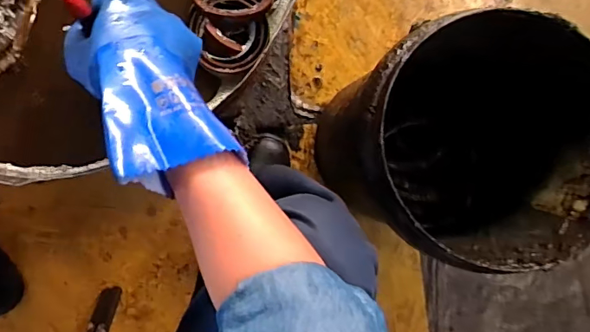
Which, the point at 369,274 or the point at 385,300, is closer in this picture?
the point at 369,274

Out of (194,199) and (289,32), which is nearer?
(194,199)

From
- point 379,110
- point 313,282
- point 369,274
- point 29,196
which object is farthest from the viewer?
point 29,196

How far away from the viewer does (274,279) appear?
0.337 meters

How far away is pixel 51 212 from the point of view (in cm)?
75.5

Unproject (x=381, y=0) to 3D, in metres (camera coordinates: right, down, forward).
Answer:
(0.144, -0.282, 0.847)

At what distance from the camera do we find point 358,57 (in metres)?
0.844

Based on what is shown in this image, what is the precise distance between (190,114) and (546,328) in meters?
0.759

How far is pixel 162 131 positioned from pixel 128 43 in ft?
0.250

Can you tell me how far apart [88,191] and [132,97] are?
1.611 ft

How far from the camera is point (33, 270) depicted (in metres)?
0.763

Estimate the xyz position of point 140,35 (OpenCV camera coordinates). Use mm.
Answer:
(-117, -99, 356)

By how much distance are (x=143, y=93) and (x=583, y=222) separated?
0.502 metres

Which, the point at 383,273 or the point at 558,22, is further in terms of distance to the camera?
the point at 383,273

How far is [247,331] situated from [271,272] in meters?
0.041

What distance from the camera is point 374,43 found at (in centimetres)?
84.2

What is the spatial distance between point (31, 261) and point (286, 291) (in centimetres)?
60.4

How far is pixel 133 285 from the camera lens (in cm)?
79.3

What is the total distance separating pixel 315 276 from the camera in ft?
1.133

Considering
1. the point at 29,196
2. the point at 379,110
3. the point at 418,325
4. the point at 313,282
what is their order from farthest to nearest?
1. the point at 418,325
2. the point at 29,196
3. the point at 379,110
4. the point at 313,282

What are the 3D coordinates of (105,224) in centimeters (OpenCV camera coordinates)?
(-31.1, 9.7, 78.0)

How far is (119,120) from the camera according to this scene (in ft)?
1.061

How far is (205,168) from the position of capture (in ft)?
1.145
